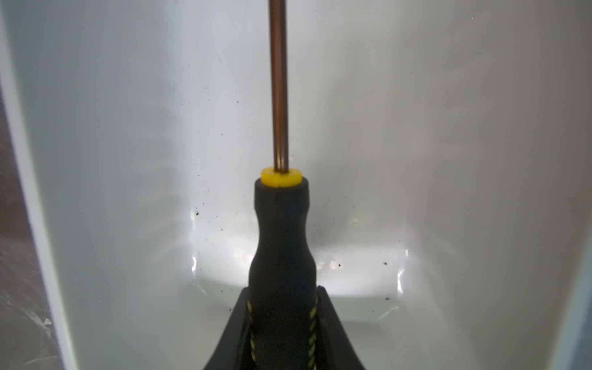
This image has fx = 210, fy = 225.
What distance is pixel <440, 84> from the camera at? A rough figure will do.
0.10 m
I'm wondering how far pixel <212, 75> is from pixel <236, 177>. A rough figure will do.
0.05 m
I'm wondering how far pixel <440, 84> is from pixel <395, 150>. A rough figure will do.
0.03 m
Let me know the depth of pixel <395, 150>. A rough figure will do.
0.11 m
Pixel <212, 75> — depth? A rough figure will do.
0.12 m
